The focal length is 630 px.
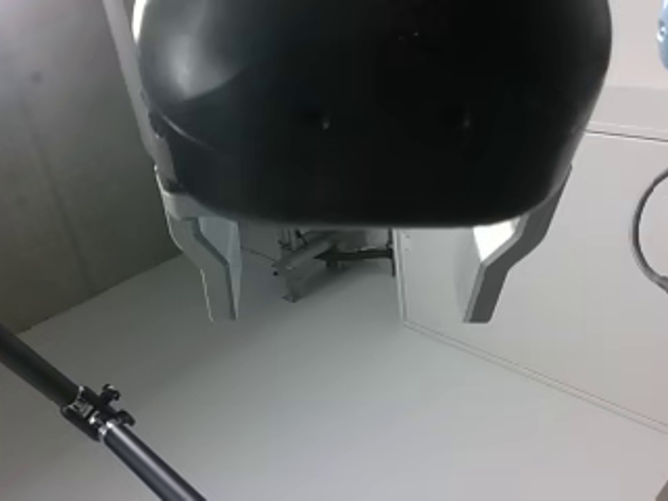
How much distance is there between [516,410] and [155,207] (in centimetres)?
167.2

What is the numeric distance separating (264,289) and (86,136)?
2.893 feet

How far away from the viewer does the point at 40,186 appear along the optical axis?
2292 millimetres

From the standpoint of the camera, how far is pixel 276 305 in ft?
7.478

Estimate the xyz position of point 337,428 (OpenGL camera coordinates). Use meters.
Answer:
(0.008, -0.476, -1.686)

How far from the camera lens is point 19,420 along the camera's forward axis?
6.242ft

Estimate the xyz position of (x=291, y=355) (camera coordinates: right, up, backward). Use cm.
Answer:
(-13.6, -33.5, -200.2)

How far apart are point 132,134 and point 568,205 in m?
1.712

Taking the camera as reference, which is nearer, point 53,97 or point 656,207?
point 656,207

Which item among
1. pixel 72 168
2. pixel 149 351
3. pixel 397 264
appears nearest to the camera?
pixel 397 264

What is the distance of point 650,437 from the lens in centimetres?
155.2

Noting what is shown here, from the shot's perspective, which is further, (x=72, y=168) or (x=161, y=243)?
(x=161, y=243)

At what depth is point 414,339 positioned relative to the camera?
2.011 meters

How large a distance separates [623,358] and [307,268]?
1166 mm

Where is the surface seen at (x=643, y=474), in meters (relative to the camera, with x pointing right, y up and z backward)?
(0.695, -0.505, -1.460)

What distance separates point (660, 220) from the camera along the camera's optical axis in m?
1.319

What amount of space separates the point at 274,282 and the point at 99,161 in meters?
0.825

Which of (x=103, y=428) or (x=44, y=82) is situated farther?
(x=44, y=82)

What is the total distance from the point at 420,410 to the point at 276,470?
1.383 feet

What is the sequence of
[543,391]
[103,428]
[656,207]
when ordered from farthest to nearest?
1. [543,391]
2. [656,207]
3. [103,428]

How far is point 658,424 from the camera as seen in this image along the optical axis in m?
1.572

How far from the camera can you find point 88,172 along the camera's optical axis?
7.891ft

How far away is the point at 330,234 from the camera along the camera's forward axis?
2307 mm
